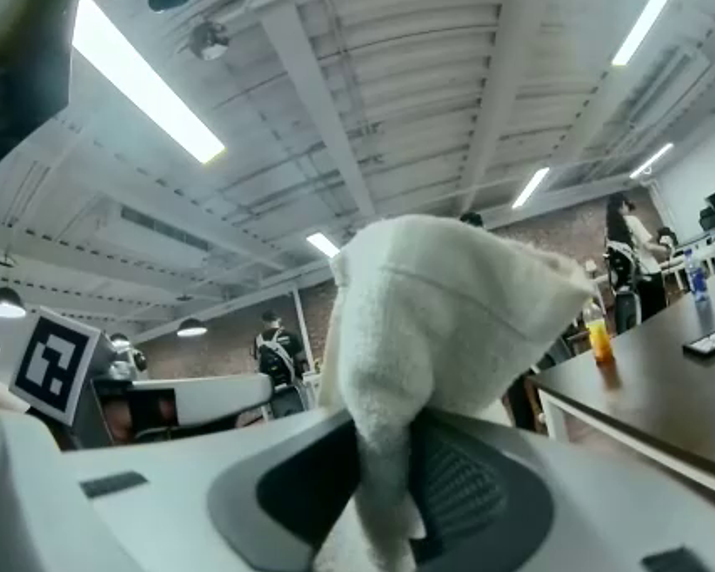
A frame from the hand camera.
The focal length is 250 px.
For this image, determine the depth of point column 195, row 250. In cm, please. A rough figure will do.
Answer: I'd say 311 centimetres.
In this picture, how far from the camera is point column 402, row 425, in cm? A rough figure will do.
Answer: Depth: 9 centimetres.
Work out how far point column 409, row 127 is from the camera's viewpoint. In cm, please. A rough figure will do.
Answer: About 236 centimetres from the camera.
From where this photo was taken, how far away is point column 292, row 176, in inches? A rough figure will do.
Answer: About 108 inches from the camera.
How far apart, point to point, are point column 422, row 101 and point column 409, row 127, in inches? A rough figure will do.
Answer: Close to 14 inches.
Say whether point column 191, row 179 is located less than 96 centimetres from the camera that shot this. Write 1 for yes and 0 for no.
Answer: 0
